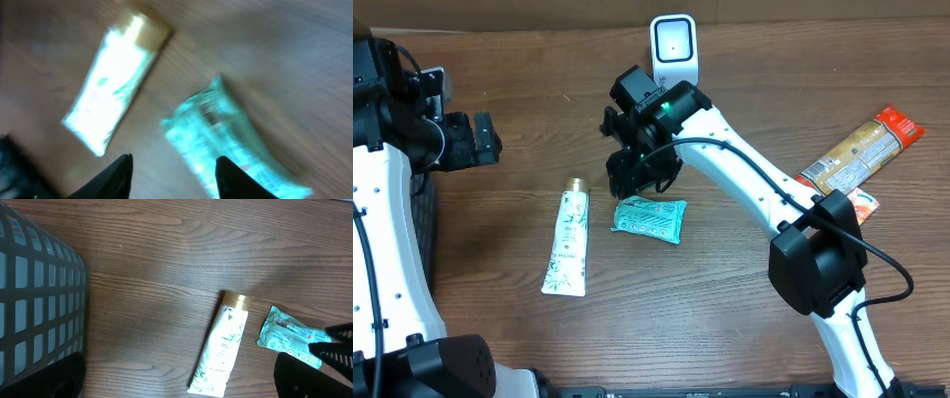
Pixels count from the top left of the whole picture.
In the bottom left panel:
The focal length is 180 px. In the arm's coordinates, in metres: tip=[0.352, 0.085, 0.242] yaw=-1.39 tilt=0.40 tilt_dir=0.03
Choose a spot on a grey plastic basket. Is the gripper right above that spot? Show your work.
Grey plastic basket: at (38, 304)
Going straight down, the gripper lands at: (168, 309)
Offset right in the image ≈ -0.129 m
Offset up in the image ≈ 0.024 m
Image right, in the arm's axes = (cos(yaw), sin(yaw)) = (cos(-1.39), sin(-1.39)) = (0.180, -0.984)
Image up, in the arm's axes = (-sin(yaw), cos(yaw)) = (0.984, 0.180)
Move = offset right × image right + offset up × image up = -0.129 × (0.180, -0.984) + 0.024 × (0.984, 0.180) = (0.000, 0.131) m
Goal = tip + move = (0.352, 0.085) + (0.000, 0.131) = (0.352, 0.216) m
Distance to move = √(0.000² + 0.131²) = 0.131 m
Lined up (within 0.02 m)? 0.131 ≥ 0.02, so no
